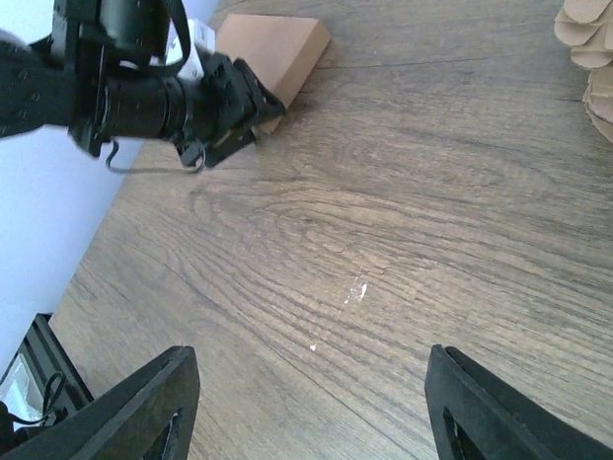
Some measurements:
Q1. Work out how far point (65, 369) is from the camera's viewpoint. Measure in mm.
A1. Depth: 535 mm.

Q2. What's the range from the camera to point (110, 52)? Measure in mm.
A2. Roughly 266 mm from the viewpoint.

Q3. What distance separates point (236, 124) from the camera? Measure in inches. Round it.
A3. 14 in, roughly.

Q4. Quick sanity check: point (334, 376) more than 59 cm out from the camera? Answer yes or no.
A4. No.

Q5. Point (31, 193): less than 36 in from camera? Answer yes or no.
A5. Yes.

